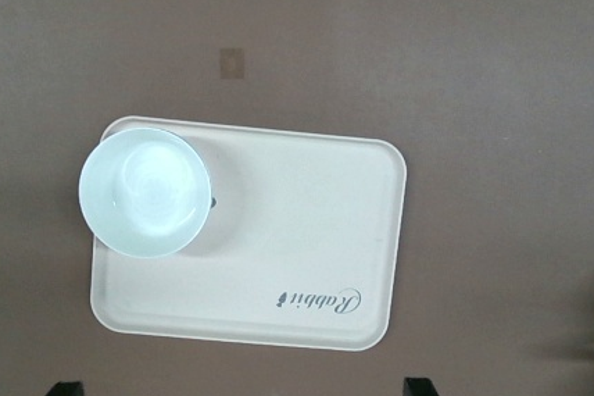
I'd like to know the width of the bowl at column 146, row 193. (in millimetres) 119 millimetres
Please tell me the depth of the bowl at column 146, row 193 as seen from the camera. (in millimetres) 526 millimetres
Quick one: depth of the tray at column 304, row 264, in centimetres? 55.9 centimetres
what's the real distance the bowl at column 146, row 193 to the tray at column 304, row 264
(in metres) 0.176 metres
